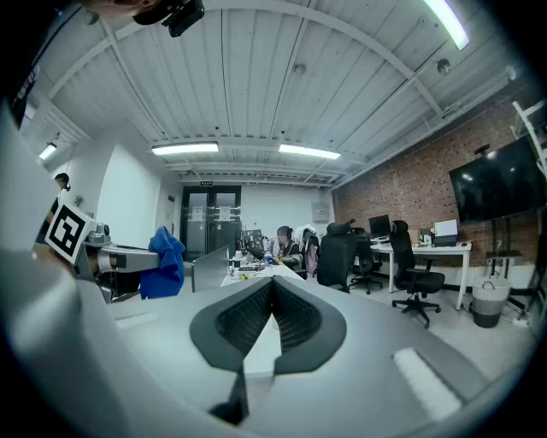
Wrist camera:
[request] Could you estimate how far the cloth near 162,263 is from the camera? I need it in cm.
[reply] roughly 15.3 centimeters
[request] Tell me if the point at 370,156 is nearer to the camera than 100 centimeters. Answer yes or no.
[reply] no
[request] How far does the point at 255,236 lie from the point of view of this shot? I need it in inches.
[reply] roughly 56.9 inches
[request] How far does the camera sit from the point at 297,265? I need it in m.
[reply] roughly 1.691 meters
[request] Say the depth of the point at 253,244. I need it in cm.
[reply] roughly 148.8 centimeters
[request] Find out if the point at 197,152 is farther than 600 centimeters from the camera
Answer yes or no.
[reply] no
